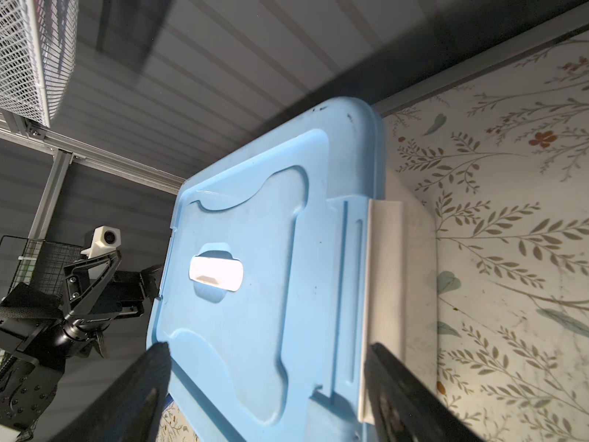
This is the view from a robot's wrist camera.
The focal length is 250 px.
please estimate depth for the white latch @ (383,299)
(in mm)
121
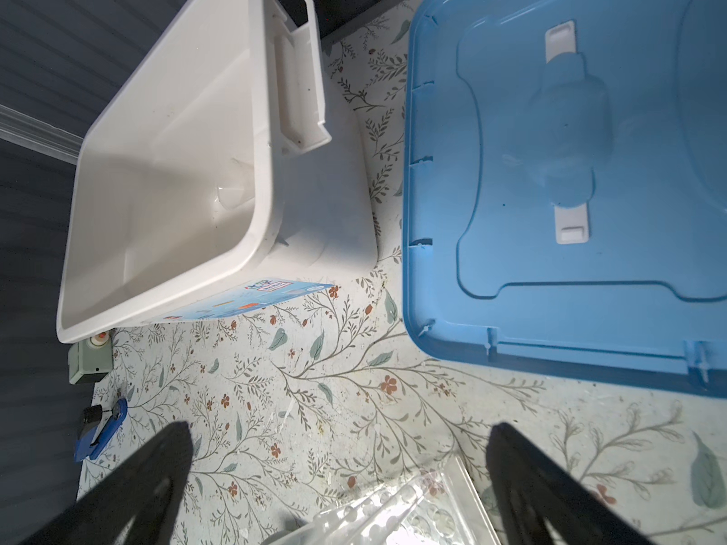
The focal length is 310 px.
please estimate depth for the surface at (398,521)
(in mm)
264
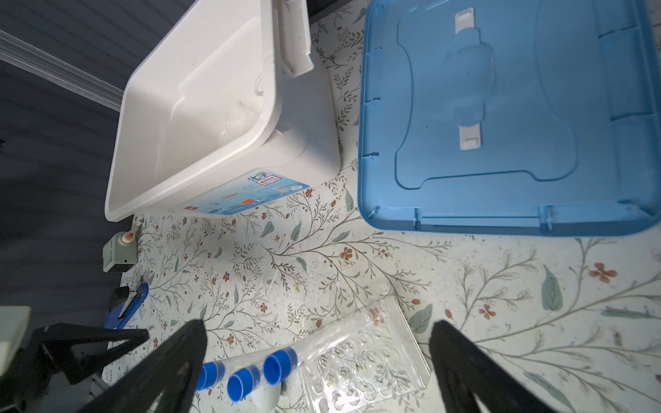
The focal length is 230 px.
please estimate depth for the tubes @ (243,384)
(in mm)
153
